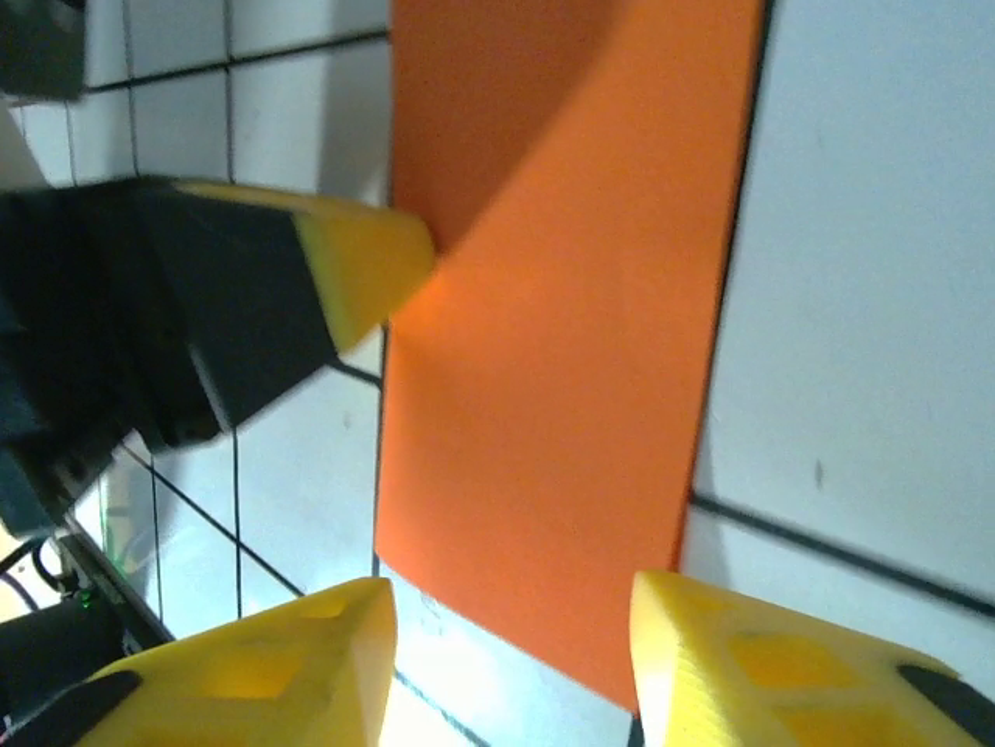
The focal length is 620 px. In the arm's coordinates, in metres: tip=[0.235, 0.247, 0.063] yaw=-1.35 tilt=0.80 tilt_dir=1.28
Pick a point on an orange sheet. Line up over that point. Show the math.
Orange sheet: pixel (571, 133)
Going straight down, the gripper lands at: (670, 519)
Gap right in the image: about -0.022 m
Gap up in the image: about 0.084 m
Image right, in the arm's axes = (cos(yaw), sin(yaw)) = (cos(-1.35), sin(-1.35)) = (0.219, -0.976)
Image up, in the arm's axes = (-sin(yaw), cos(yaw)) = (0.976, 0.219)
Move = gap right * image right + gap up * image up = -0.022 * (0.219, -0.976) + 0.084 * (0.976, 0.219) = (0.077, 0.040) m
New position = tip + move = (0.235, 0.247) + (0.077, 0.040) = (0.312, 0.287) m
Length of the move = sqrt(0.077^2 + 0.040^2) = 0.087 m
Lined up before moving (within 0.02 m)? 0.087 >= 0.02, so no
